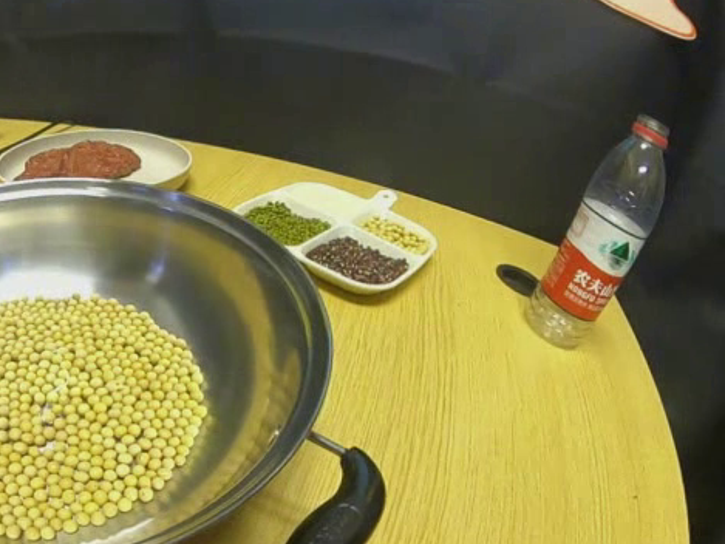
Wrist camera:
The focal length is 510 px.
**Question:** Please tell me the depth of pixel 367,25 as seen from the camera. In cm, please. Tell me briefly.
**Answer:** The camera is separated from pixel 367,25 by 54.7 centimetres.

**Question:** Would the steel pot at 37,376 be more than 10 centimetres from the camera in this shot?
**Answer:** Yes

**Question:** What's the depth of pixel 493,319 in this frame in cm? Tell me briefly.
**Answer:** The z-distance from the camera to pixel 493,319 is 42.0 centimetres.

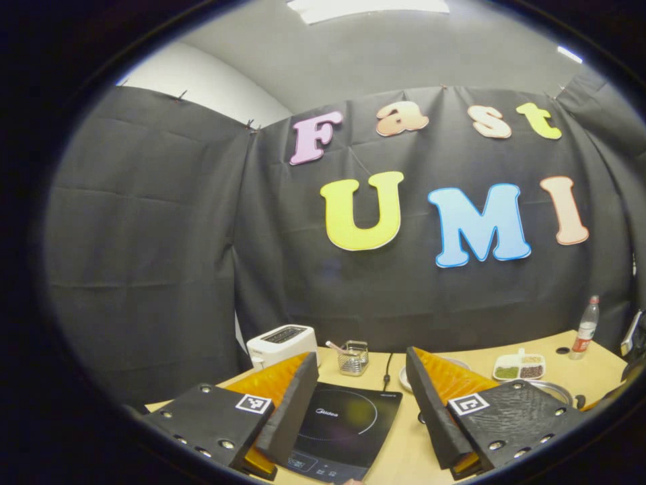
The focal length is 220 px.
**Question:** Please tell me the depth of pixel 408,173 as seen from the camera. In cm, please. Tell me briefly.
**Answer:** The camera is separated from pixel 408,173 by 76.8 centimetres.

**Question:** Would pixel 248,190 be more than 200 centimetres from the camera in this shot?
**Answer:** No

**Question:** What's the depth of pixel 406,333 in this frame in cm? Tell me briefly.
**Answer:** The z-distance from the camera to pixel 406,333 is 70.0 centimetres.

